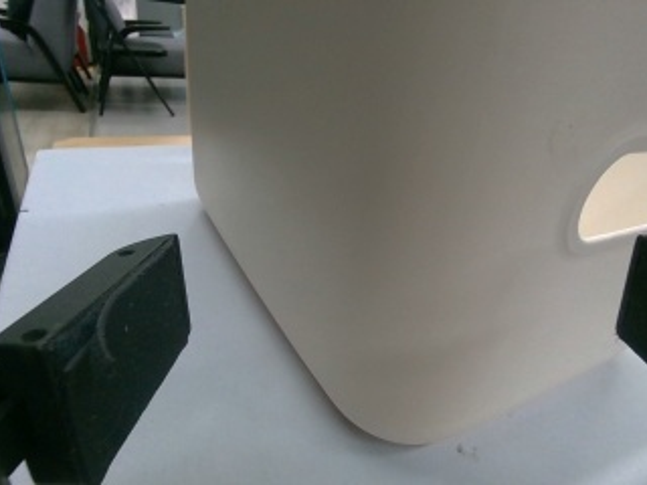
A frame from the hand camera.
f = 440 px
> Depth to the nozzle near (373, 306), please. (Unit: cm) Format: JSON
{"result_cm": null}
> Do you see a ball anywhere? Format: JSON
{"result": false}
